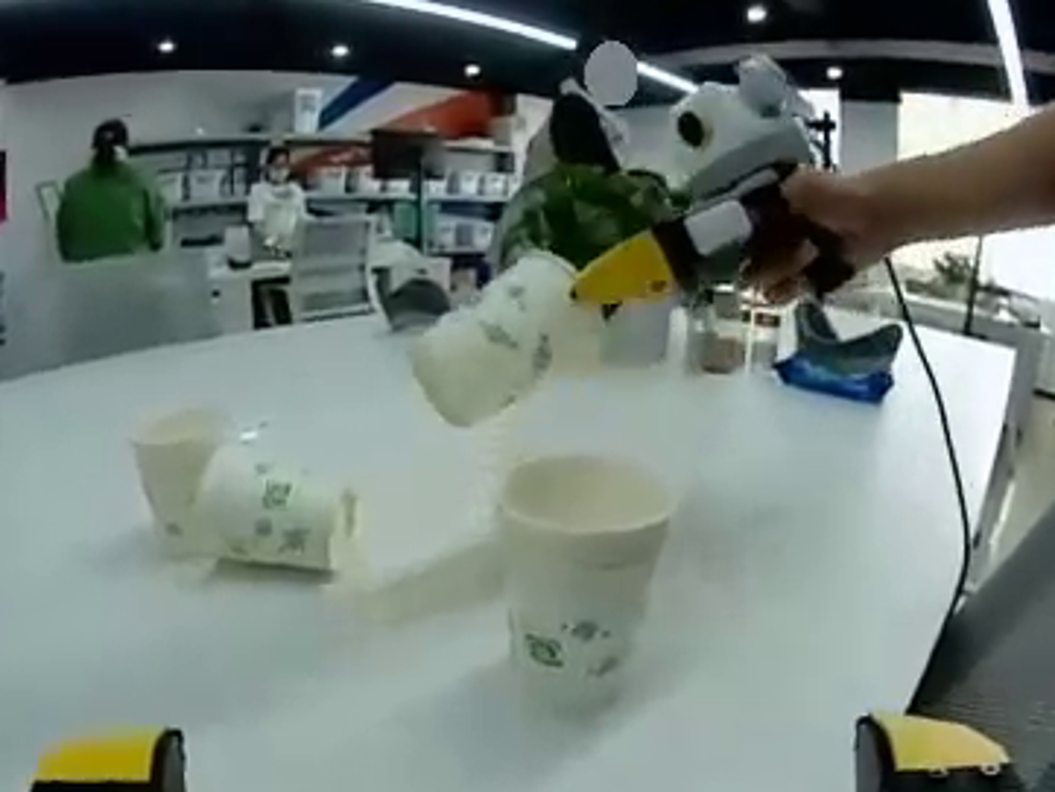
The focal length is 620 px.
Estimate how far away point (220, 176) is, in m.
4.53
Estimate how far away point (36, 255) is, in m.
3.49
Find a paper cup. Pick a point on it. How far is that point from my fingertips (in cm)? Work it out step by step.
Where the fingertips would meet: at (506, 680), depth: about 12.4 cm
Paper cup: at (574, 647), depth: about 24.1 cm
Forward = object depth - fingertip depth = 24.1 - 12.4 = 11.7 cm
Right of the fingertips: about 2.5 cm
Down from the fingertips: about 3.3 cm
Total distance = sqrt(forward^2 + right^2 + down^2) = sqrt(11.7^2 + 2.5^2 + 3.3^2) = 12.4 cm
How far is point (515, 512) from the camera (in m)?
0.23
